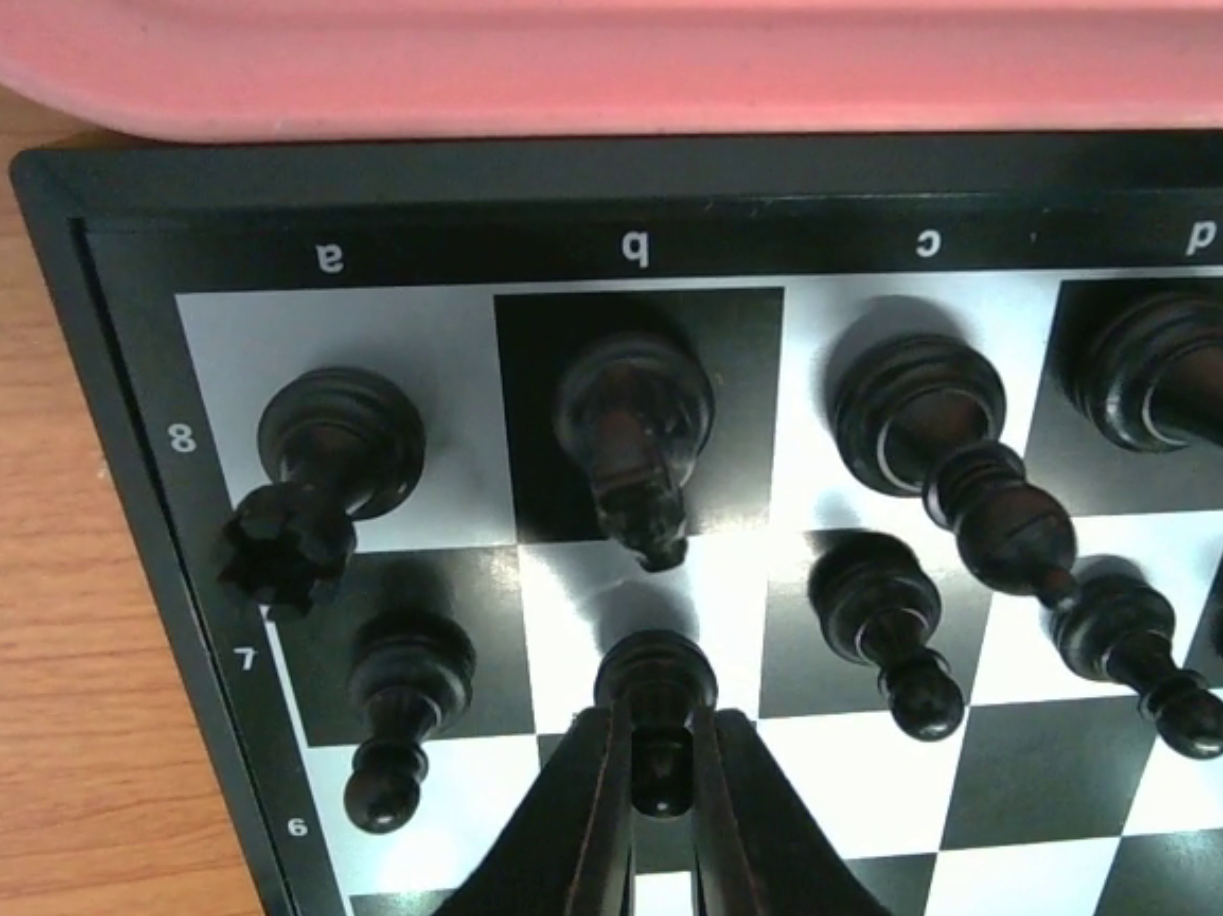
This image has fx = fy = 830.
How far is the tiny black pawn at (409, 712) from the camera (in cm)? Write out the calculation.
Real size ≈ 2.6 cm
Endpoints: (403, 823), (415, 613)
Apparent size = √((415 − 403)² + (823 − 613)²) = 210 px
Distance = focal length × real size / apparent size = 830 × 2.6 / 210 = 10.3 cm
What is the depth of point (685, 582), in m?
0.107
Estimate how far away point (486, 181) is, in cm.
8.4
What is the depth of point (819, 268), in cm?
9.0
